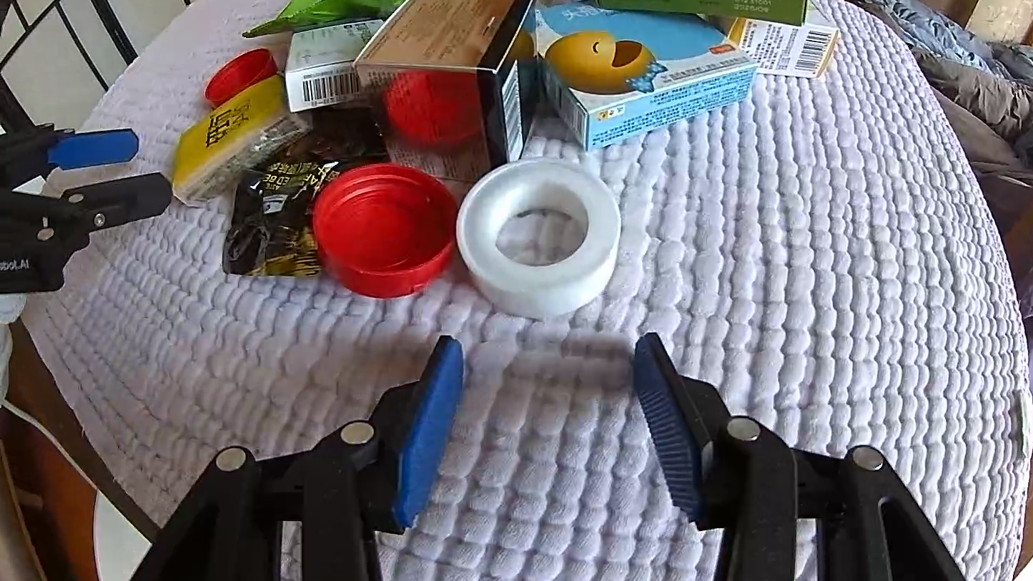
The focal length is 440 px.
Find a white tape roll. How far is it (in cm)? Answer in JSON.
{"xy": [537, 292], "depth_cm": 12.1}
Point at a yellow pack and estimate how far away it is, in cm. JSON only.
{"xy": [256, 121], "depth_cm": 15.5}
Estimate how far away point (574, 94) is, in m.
0.153
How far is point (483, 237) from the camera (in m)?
0.130
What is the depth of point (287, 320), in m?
0.132
